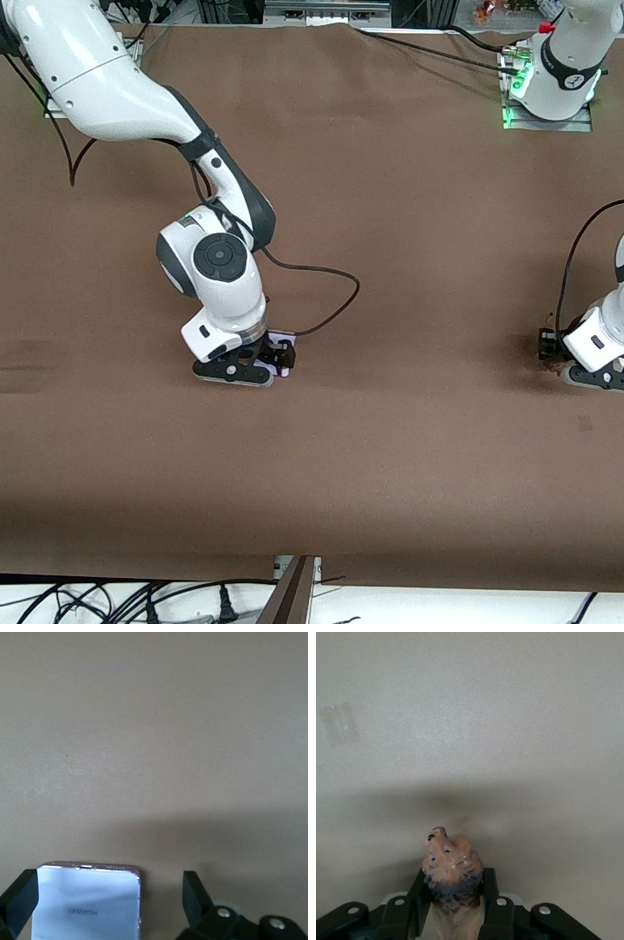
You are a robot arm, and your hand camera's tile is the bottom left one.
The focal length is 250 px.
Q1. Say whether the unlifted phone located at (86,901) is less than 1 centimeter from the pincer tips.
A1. Nope

